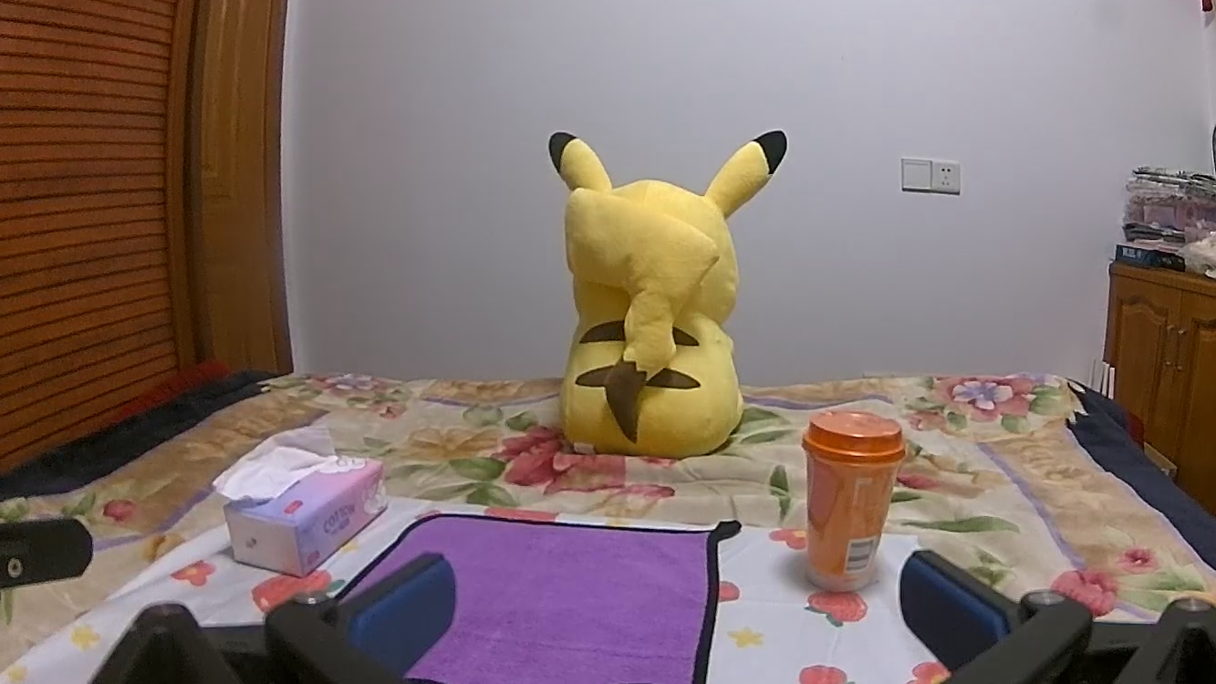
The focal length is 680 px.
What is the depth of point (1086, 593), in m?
0.52
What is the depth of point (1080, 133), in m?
1.58
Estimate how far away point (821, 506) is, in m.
0.51
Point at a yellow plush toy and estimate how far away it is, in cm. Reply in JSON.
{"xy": [649, 383], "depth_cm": 82.3}
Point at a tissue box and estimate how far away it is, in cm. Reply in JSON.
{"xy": [290, 532], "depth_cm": 48.7}
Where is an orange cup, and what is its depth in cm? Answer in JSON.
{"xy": [852, 449], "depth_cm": 48.6}
